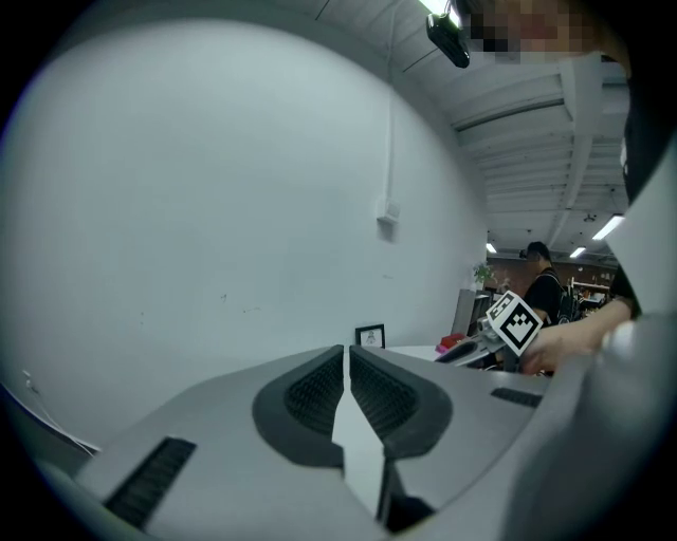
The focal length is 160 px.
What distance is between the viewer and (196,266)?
12.84 inches

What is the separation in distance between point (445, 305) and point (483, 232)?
4.314ft

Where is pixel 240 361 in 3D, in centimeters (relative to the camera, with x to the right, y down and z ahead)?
(-29.6, 27.4, 39.2)

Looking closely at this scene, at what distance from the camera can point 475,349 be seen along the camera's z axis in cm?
22.0

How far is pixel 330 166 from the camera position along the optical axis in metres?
0.487

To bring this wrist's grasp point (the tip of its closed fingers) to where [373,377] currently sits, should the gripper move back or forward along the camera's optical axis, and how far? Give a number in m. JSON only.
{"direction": "back", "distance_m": 0.030}

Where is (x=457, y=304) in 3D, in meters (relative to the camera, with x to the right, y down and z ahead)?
(0.992, 0.296, 1.159)

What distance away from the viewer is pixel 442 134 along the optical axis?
91.4cm

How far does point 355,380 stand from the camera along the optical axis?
97mm

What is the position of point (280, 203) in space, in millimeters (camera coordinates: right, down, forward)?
(-170, -192, 424)

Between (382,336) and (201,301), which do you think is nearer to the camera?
(201,301)

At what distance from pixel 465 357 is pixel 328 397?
270 mm

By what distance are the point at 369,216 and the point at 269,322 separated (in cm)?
50.9

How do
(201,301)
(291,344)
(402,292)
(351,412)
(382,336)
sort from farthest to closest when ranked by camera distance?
(402,292), (382,336), (291,344), (201,301), (351,412)

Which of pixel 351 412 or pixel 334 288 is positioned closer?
pixel 351 412

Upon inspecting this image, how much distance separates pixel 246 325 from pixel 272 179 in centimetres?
42.6

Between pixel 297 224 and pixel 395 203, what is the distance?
0.389 meters

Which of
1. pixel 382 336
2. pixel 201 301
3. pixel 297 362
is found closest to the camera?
pixel 297 362

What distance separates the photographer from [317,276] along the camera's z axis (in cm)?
50.6

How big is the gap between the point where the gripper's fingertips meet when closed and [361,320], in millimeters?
530

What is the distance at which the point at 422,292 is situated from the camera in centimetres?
82.6

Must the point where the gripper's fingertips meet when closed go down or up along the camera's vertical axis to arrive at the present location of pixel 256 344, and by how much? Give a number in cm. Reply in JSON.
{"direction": "down", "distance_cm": 17.0}

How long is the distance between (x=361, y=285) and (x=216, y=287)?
0.470 metres

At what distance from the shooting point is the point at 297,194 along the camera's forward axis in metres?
0.446

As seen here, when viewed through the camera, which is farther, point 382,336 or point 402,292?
point 402,292

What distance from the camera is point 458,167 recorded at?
1.059 m

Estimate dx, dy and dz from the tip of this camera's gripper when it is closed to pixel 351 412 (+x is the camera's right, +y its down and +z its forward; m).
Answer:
(0.020, 0.291, 0.198)
